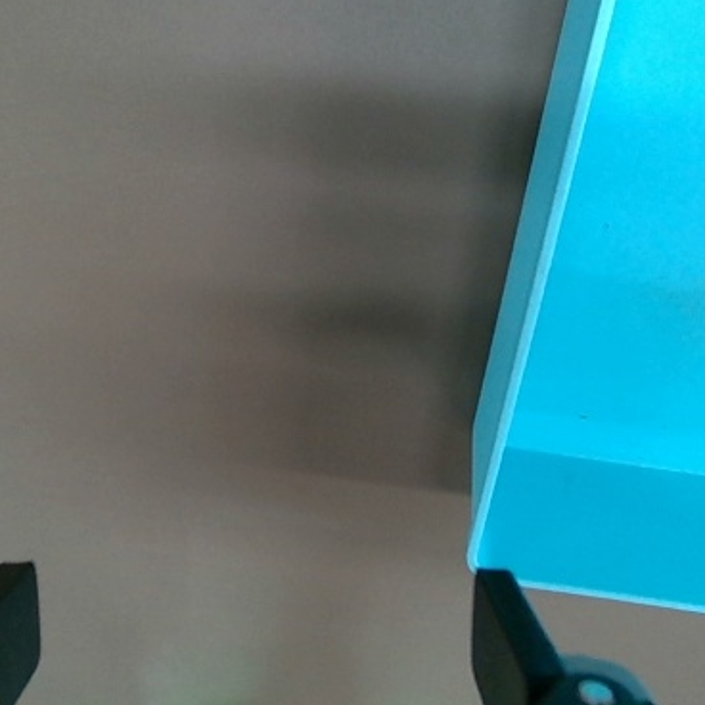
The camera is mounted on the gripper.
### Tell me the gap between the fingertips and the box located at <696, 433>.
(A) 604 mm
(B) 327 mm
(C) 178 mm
(B)

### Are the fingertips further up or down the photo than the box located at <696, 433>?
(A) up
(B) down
(B)

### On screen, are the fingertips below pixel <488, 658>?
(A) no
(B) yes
(A)

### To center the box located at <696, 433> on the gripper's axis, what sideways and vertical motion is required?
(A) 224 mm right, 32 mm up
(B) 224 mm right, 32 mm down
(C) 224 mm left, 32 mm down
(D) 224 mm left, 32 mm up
(B)

